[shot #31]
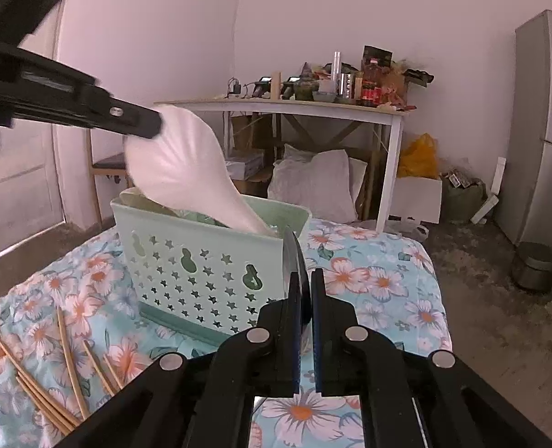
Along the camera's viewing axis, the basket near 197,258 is 22.5 centimeters out.
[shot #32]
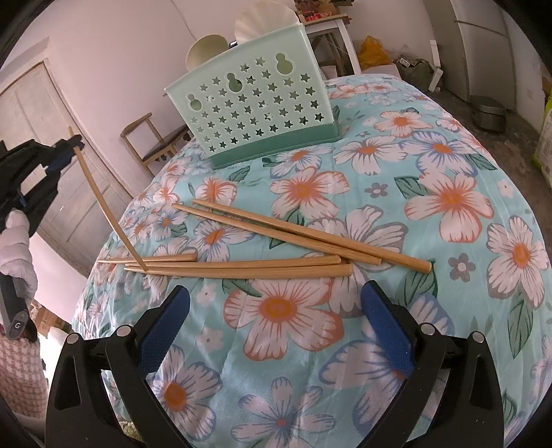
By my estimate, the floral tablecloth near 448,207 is 10.6 centimeters from the camera.
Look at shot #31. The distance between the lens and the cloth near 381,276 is 35.5 centimeters.
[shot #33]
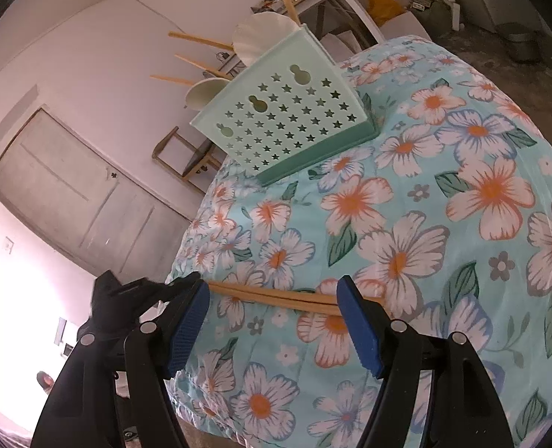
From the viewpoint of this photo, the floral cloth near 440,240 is 11.8 centimeters away.
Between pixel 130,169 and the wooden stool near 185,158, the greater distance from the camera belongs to the wooden stool near 185,158.
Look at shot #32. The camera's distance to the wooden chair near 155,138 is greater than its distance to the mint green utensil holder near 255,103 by 132.6 centimeters.
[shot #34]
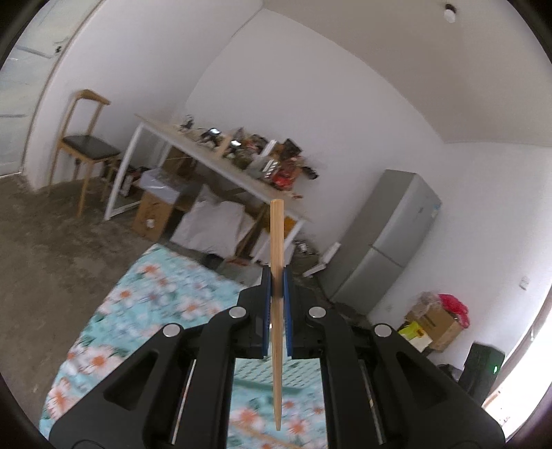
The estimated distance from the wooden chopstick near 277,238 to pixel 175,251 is 144.9 centimeters.
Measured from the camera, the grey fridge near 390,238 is 193.3 centimeters away.
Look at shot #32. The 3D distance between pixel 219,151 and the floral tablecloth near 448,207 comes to 26.8 centimeters.
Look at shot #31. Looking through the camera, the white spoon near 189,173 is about 17.6 centimeters away.
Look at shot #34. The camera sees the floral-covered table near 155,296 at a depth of 35.6 centimeters.
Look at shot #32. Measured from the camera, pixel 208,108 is 22.0 centimeters away.
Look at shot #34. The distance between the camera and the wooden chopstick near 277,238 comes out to 11.3 centimeters.
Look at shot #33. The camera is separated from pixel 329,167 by 23.9 centimeters.
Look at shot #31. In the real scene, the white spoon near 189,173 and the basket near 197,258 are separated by 7.8 centimeters, point to point.
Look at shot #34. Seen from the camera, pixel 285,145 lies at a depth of 189.7 centimeters.
